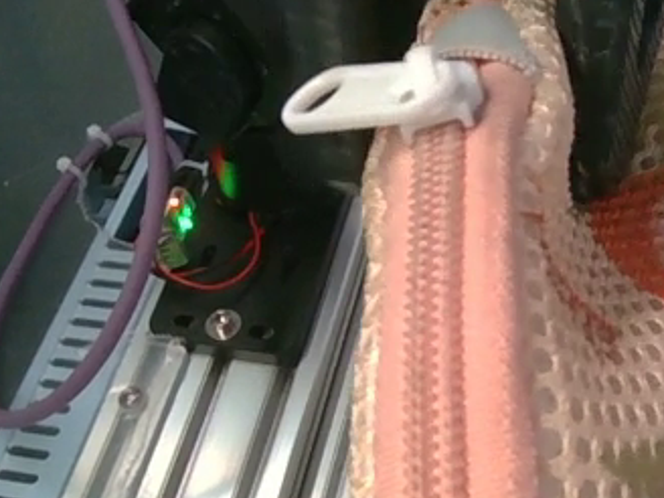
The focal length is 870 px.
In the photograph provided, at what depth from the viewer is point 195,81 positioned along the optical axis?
13.75 inches

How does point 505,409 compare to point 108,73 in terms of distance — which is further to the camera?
point 108,73

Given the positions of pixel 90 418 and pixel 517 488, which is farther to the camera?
pixel 90 418

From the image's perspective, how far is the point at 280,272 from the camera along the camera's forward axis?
404 millimetres

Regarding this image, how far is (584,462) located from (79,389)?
1.114ft

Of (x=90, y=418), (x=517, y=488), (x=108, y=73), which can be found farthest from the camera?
(x=108, y=73)

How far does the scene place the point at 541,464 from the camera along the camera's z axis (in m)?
0.058

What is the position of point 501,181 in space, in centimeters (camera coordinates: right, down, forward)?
(1.3, -0.5, 6.7)

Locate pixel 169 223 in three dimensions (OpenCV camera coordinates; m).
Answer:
(-0.073, -0.011, 0.419)

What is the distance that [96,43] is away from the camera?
0.539 meters

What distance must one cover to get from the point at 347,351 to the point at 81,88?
0.767 feet

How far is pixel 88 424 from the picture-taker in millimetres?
382

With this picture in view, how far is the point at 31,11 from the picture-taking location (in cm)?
56.7

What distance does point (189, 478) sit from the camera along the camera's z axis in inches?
14.19

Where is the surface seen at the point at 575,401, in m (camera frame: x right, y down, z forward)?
(0.018, 0.011, 0.062)

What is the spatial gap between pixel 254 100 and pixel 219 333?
10.5 centimetres

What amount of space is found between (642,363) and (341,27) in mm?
58

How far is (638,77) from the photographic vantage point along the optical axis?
89 millimetres

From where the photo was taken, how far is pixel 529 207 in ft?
0.225

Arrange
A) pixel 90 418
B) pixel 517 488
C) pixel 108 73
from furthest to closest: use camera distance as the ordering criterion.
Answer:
pixel 108 73, pixel 90 418, pixel 517 488
